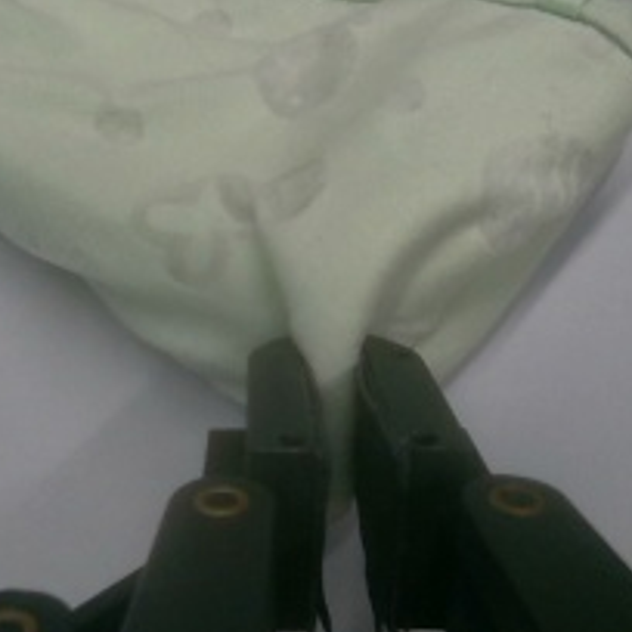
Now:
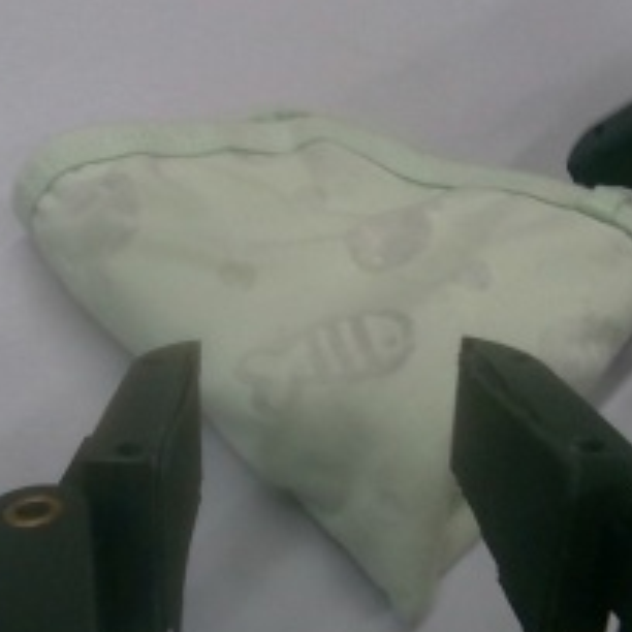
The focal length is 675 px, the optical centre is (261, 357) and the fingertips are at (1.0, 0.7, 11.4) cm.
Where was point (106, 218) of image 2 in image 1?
out of view
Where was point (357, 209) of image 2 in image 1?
[269, 34]
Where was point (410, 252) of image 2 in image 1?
[333, 82]
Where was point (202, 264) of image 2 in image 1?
[73, 111]
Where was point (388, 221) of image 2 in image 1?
[306, 46]
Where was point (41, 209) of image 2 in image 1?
out of view
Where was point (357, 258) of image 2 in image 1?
[270, 99]
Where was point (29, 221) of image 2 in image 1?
out of view
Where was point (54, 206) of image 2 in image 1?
out of view
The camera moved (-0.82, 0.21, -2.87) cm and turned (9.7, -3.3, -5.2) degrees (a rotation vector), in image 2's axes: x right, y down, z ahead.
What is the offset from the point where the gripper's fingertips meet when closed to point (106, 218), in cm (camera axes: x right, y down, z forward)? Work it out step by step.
Same point in image 1: out of view, so can't triangulate
Estimated depth ≈ 15.1 cm
Right of the camera = (x - centre x) × depth / focal length = (106 - 261) × 15.1 / 675 = -3.5 cm
Down from the camera = (y - centre y) × depth / focal length = (218 - 357) × 15.1 / 675 = -3.1 cm
Offset = (right, down, depth) - fingertips = (-3.5, -3.1, 15.1) - (1.0, 0.7, 11.4) = (-4.5, -3.8, 3.7) cm
If I closed now, would that point be between the fingertips? no
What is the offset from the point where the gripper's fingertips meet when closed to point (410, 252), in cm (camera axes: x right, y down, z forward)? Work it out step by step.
Same point in image 1: (333, 82)
Lens distortion: too large to triangulate
Estimated depth ≈ 14.5 cm
Right of the camera = (x - centre x) × depth / focal length = (410 - 261) × 14.5 / 675 = 3.2 cm
Down from the camera = (y - centre y) × depth / focal length = (252 - 357) × 14.5 / 675 = -2.3 cm
Offset = (right, down, depth) - fingertips = (3.2, -2.3, 14.5) - (1.0, 0.7, 11.4) = (2.2, -3.0, 3.1) cm
If I closed now, would that point be between the fingertips? no
